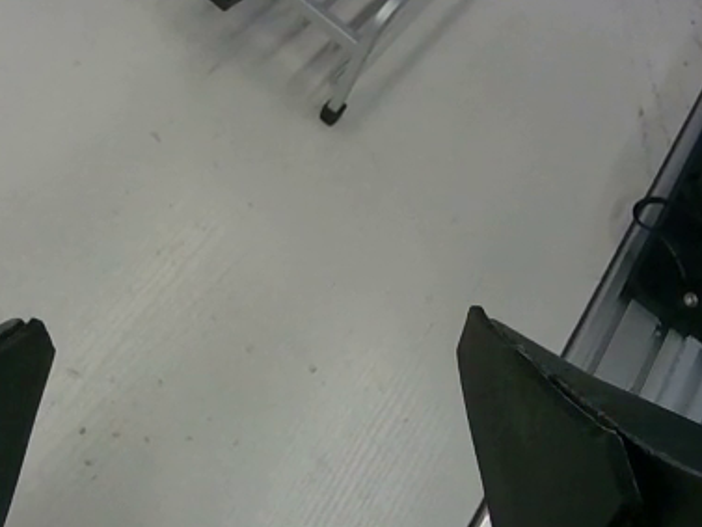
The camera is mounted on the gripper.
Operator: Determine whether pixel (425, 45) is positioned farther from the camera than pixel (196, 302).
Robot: yep
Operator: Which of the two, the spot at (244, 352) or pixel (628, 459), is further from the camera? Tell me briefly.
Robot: The spot at (244, 352) lies farther out.
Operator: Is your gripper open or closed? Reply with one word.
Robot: Open
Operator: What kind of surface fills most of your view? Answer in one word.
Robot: Floor
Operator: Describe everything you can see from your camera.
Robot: A pale, scuffed surface with small specks and streaks fills most of the view. At the top is part of a silver metal frame with a black-tipped leg, and at the right edge is a metal-framed structure with dark parts and a thin black loop. Two dark gripper fingers reach in from the lower left and lower right, with nothing held between them.
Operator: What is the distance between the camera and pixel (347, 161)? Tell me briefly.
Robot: Approximately 45.2 cm.
